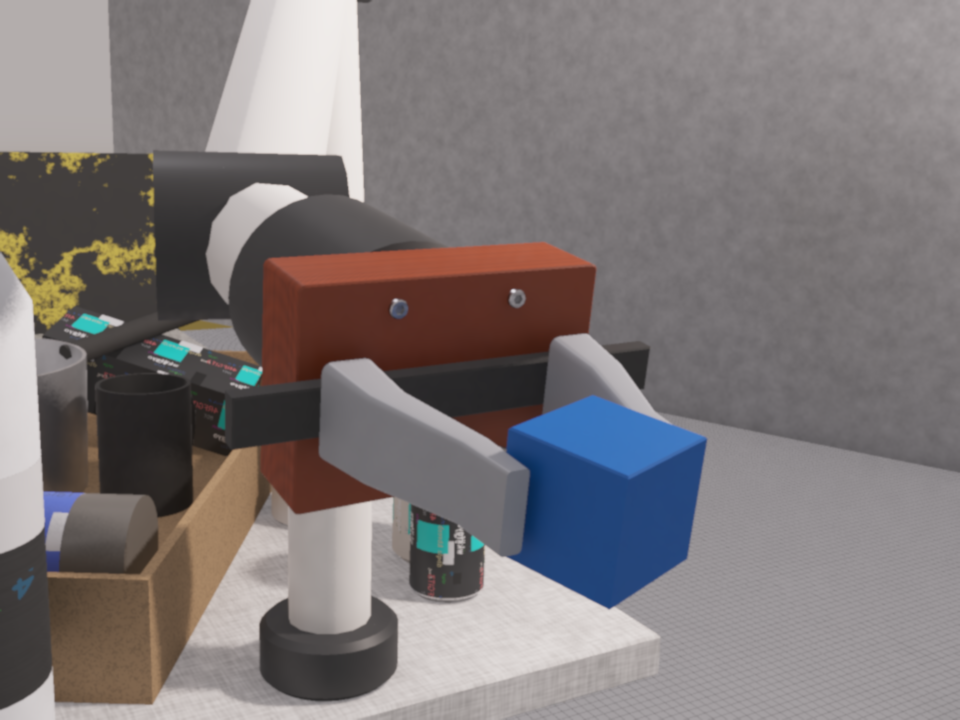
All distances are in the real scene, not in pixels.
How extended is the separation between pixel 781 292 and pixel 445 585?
125.65 inches

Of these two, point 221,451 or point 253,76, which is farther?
point 221,451

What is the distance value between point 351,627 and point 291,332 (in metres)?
0.404

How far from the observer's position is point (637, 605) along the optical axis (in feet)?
7.935

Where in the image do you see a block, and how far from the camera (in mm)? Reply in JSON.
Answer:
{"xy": [606, 497], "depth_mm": 208}

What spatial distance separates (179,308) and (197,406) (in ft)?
2.147

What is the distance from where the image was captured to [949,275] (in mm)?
3393

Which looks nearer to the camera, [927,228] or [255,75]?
[255,75]

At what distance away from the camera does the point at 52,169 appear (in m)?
1.565

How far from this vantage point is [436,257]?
0.284 metres

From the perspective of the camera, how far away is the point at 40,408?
34.00 inches

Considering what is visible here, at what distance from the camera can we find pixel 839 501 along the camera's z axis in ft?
10.347

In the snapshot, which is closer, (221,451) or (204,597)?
(204,597)

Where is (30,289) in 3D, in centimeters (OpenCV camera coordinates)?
(-65.6, -10.3, 158.2)

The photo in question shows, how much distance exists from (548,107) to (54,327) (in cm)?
335.7

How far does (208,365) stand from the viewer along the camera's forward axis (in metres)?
1.047

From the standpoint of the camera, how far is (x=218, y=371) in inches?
41.06

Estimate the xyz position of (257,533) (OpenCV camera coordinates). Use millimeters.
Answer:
(-177, 138, 862)
